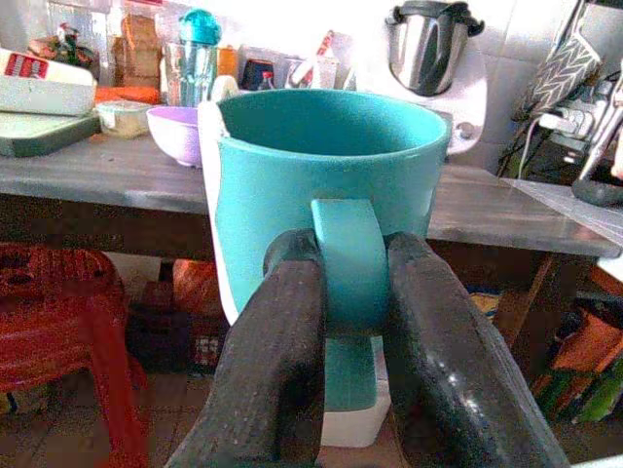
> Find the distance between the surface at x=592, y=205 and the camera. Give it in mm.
687 mm
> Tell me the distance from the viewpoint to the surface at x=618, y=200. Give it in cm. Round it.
67 cm
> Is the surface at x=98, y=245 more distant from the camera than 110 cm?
No
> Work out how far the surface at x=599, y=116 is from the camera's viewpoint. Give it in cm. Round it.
83 cm
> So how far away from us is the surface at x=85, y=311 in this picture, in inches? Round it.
25 in
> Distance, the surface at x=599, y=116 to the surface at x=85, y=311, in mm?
1069 mm
